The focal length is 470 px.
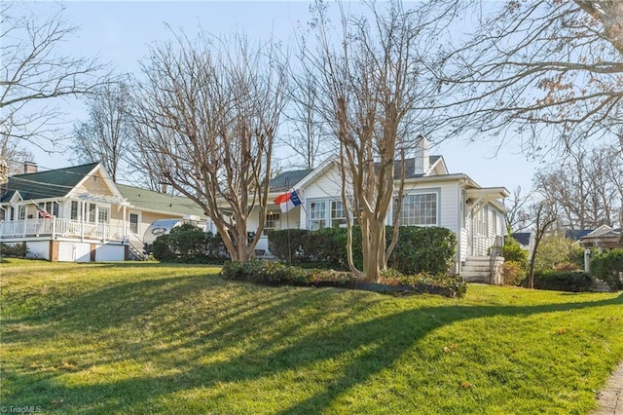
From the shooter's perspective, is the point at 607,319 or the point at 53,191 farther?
the point at 53,191

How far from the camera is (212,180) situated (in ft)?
40.2

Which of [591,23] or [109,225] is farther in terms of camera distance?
[109,225]

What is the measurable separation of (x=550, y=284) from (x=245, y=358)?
1773 centimetres

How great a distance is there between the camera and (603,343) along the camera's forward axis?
269 inches

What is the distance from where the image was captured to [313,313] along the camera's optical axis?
7516mm

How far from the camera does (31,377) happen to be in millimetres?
5590

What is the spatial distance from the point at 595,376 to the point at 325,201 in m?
14.8

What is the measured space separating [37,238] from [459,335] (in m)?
22.5

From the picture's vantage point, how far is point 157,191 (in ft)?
122

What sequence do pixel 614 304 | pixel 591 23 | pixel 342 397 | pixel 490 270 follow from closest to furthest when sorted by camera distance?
pixel 342 397
pixel 591 23
pixel 614 304
pixel 490 270

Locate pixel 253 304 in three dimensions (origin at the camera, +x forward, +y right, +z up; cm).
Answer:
(812, -100, -167)

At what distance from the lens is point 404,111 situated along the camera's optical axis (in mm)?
9062

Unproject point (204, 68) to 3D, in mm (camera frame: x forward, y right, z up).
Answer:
(12219, -2760, 3592)

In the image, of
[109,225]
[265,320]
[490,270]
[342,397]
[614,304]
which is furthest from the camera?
[109,225]

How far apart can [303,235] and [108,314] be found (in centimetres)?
986

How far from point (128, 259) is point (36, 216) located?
20.8 feet

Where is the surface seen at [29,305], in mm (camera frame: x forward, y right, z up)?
(9086, -5427, -1884)

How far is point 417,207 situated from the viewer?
17969 millimetres

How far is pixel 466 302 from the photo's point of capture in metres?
8.66

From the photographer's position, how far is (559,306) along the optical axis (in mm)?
9312

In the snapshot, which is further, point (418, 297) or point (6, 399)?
point (418, 297)

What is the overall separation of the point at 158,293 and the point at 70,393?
401 cm
